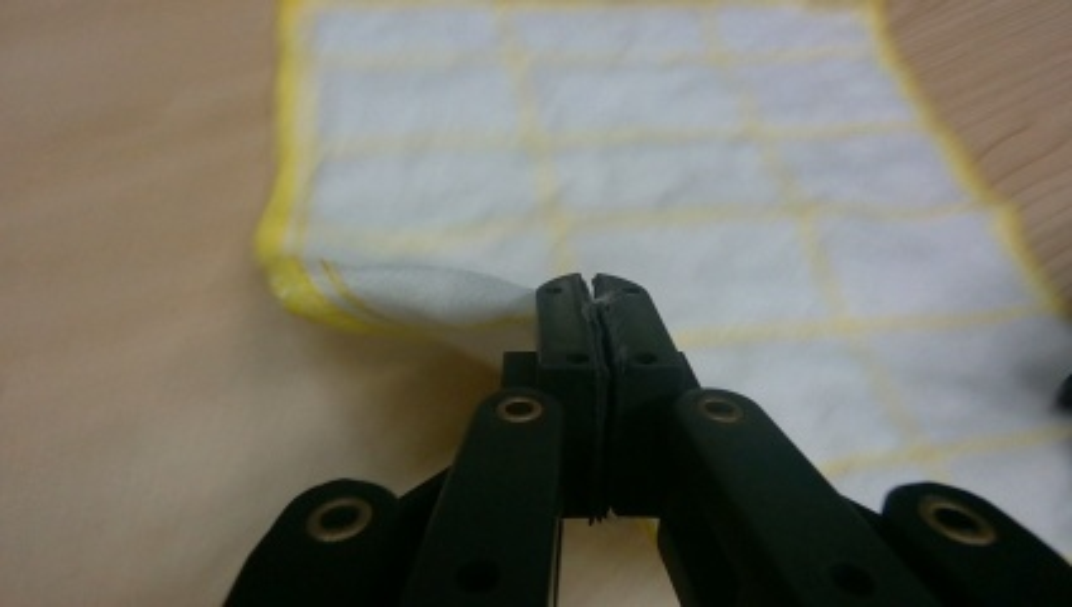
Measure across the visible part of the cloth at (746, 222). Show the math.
True size ≈ 29.8 cm
Opposite edges: (278, 105), (1056, 300)
Size in the image = √((1056 - 278)² + (300 - 105)²) = 802 px
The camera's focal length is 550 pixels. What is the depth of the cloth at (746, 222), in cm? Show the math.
Depth = focal length × true size / size in the image = 550 × 29.8 / 802 = 20.4 cm
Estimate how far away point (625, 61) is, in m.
0.239
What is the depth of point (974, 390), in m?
0.179
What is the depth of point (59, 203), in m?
0.172
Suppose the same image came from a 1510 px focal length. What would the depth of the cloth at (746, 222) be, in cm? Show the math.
Depth = focal length × true size / size in the image = 1510 × 29.8 / 802 = 56.1 cm
